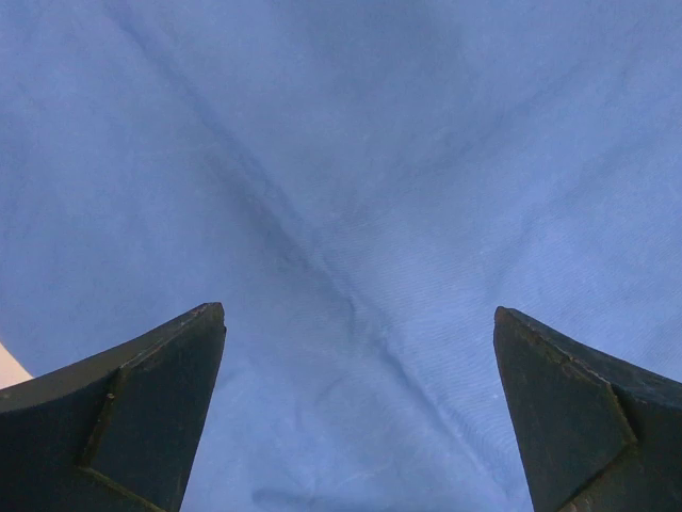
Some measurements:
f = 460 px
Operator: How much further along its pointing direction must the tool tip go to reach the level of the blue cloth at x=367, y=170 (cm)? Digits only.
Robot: 11.0
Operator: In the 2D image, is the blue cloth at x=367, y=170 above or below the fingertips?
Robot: above
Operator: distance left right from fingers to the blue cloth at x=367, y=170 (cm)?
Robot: 0.4 right
